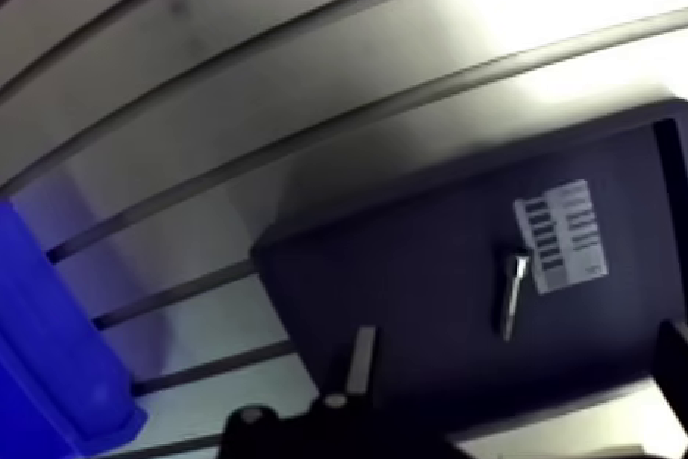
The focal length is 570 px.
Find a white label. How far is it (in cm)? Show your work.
Pixel: (554, 214)
Opposite edges: (529, 246), (598, 226)
Span in pixels = √((598 - 529)² + (246 - 226)²) = 72 px
Physical span ≈ 3.4 cm
Distance = focal length × physical span / span in pixels = 570 × 3.4 / 72 = 26.9 cm
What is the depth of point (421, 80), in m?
0.238
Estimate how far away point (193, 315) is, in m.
0.295
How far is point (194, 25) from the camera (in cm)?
22.9
